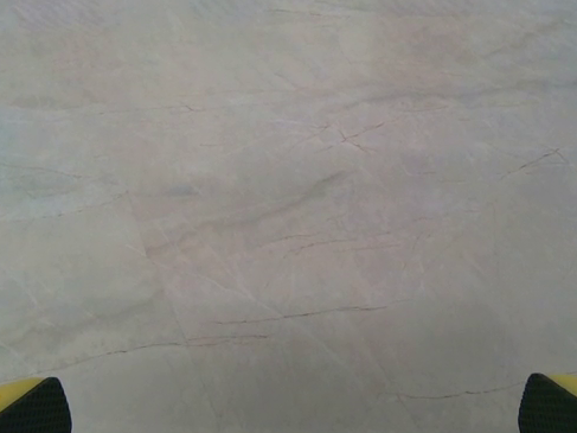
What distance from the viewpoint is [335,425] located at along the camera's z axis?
149 millimetres

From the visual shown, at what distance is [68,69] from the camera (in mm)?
280

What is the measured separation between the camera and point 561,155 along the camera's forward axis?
21.8cm

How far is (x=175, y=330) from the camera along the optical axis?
17.3cm

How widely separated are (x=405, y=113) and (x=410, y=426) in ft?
0.507

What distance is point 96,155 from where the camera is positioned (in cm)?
23.3

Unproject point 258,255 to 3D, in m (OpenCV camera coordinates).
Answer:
(-0.012, 0.016, 0.192)

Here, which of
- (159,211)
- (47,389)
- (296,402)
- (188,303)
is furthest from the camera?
(159,211)

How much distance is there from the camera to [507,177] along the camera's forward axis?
0.212m

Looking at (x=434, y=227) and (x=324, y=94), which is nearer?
(x=434, y=227)

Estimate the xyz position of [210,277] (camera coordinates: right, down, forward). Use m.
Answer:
(-0.031, 0.024, 0.187)

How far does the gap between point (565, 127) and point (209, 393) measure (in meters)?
0.208

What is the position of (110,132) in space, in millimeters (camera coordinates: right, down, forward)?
(-93, -44, 243)

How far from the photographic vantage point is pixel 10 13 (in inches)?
12.87

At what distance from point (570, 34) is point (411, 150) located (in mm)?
144

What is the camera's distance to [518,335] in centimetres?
16.5

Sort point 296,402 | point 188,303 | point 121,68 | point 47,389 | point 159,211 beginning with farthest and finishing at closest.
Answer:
point 121,68, point 159,211, point 188,303, point 296,402, point 47,389

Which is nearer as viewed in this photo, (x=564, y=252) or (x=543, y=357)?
(x=543, y=357)

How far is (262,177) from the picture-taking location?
219 millimetres

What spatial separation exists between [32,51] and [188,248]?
19.6cm

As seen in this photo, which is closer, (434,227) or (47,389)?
(47,389)

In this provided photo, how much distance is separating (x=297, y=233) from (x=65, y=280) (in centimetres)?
9.8

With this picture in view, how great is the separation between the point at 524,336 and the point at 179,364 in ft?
0.406
